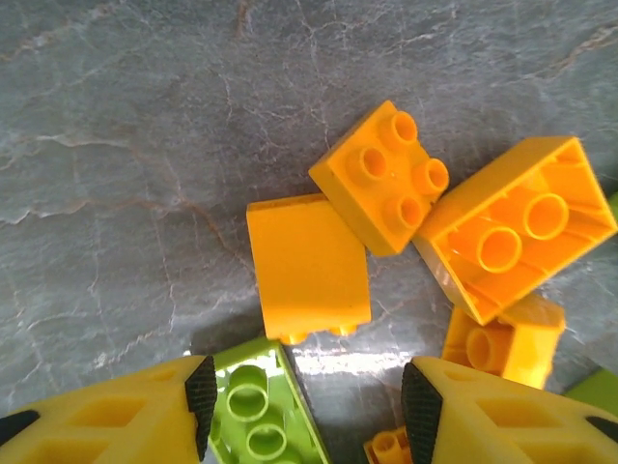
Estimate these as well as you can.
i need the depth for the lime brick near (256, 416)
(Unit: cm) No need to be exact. Close to 12 cm.
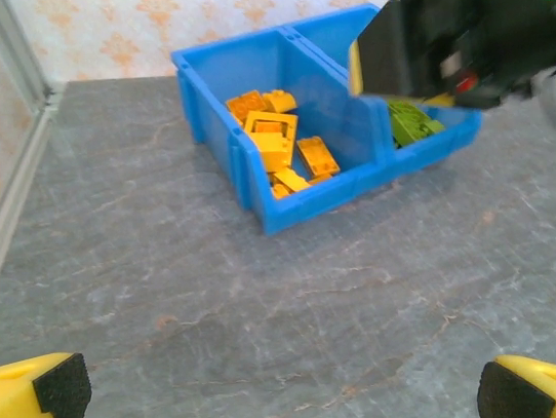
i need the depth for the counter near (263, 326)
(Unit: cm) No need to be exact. Close to 38 cm.
